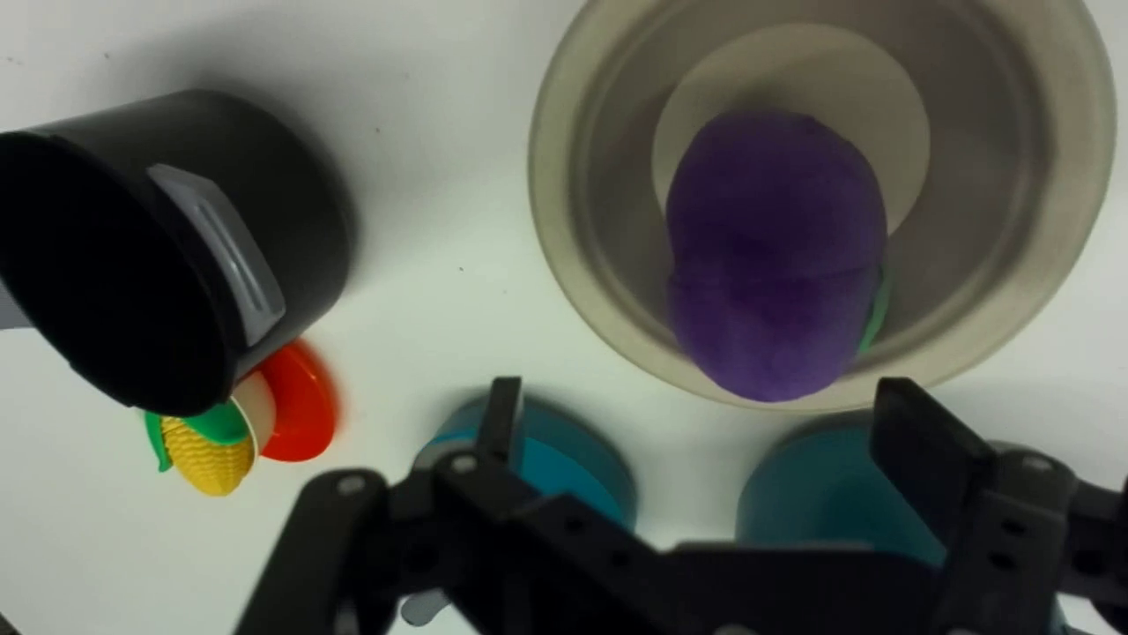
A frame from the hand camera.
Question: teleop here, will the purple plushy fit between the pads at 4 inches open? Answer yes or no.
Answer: Yes.

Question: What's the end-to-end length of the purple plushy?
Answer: Approximately 3.2 inches.

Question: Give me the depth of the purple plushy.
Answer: Approximately 6.5 inches.

